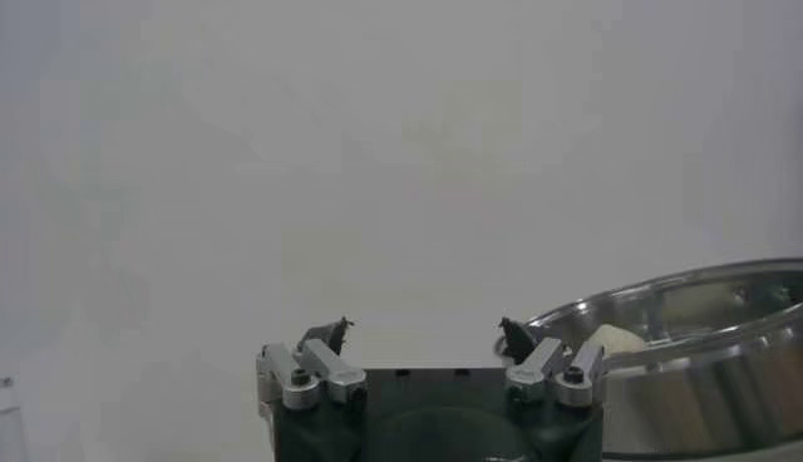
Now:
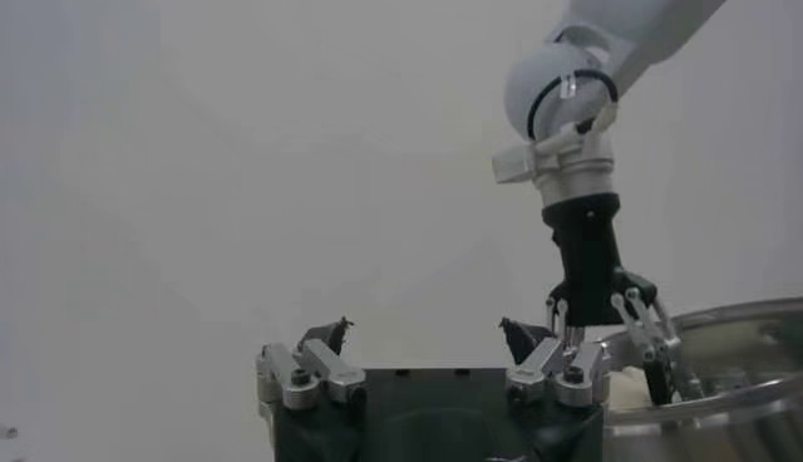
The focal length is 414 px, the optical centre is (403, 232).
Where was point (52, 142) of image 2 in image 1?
[31, 99]
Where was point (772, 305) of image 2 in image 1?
[743, 266]
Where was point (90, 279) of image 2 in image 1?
[77, 239]
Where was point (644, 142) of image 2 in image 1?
[633, 110]
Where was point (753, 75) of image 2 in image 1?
[745, 44]
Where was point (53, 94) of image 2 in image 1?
[29, 48]
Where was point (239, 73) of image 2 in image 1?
[224, 31]
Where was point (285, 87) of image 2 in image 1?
[272, 46]
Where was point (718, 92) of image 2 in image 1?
[709, 60]
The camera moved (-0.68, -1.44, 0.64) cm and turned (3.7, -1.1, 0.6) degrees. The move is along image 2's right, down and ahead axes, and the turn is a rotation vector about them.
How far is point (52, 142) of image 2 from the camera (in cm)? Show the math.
Same point in image 1: (31, 99)
Lens distortion: small
Without the rotation = (31, 99) rotated by (-3.7, 1.1, -0.6) degrees = (50, 134)
Parallax in y = 134 - 142 = -8 px, too small to triangulate
Depth ~ 61.3 cm
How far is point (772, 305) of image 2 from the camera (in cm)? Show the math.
Same point in image 1: (743, 266)
Lens distortion: small
Without the rotation = (743, 266) rotated by (-3.7, 1.1, -0.6) degrees = (760, 290)
Parallax in y = 290 - 305 = -15 px
Pixels from centre = 290 - 232 = 58 px
Depth = (focal length * move down - pixels from centre * move ahead) / parallax = (414 * (-1.44) - 58 * 0.64) / (-15) = (-596.16 - 37.12) / (-15) = -633.28 / (-15) = 42.2 cm
